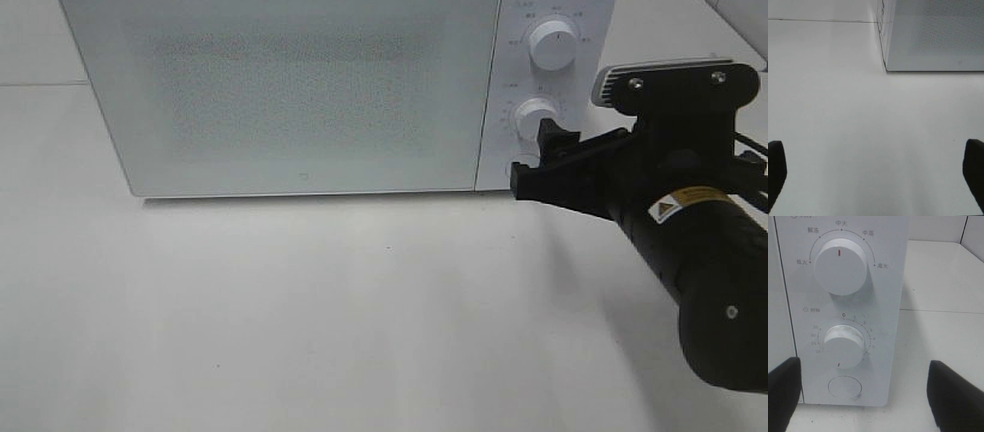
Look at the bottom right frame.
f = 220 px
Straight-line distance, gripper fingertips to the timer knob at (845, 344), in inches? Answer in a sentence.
The timer knob at (845, 344) is located 2.7 in from the end effector's fingertips.
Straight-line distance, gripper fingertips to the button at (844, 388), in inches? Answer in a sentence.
The button at (844, 388) is located 4.9 in from the end effector's fingertips.
